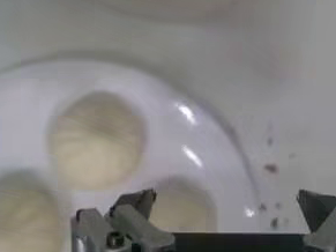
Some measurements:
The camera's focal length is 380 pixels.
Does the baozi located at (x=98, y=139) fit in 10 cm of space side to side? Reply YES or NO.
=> YES
